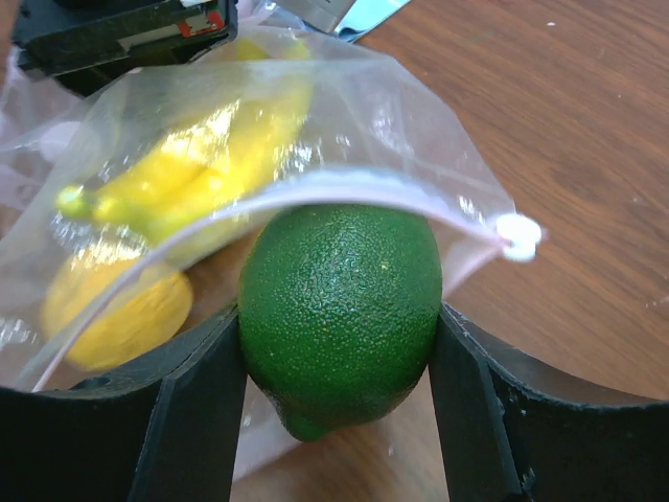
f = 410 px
[request] If the gripper traveled in a straight line from the camera to each object, which trip would be shorter, the green lime at pixel [340, 282] or the yellow banana at pixel [199, 167]?
A) the green lime
B) the yellow banana
[reply] A)
[request] If someone looked at this image through the back of the sheet, on which side of the yellow banana at pixel [199, 167] would they see the green lime at pixel [340, 282], left or right?
A) right
B) left
[reply] B)
[request] If pixel size alone were used to judge real size, would that method underestimate or overestimate the green lime at pixel [340, 282] relative to the yellow banana at pixel [199, 167]?
A) overestimate
B) underestimate
[reply] A)
[request] If the robot kept only the right half of the image, would the yellow round fruit at pixel [115, 314] still be visible?
A) yes
B) no
[reply] B)
[request] Scanning the image from right to left, is the green lime at pixel [340, 282] passed before the yellow banana at pixel [199, 167]?
A) yes
B) no
[reply] A)
[request] If you kept only the pixel columns with index below width / 2, would the yellow round fruit at pixel [115, 314] still be visible?
A) yes
B) no
[reply] A)
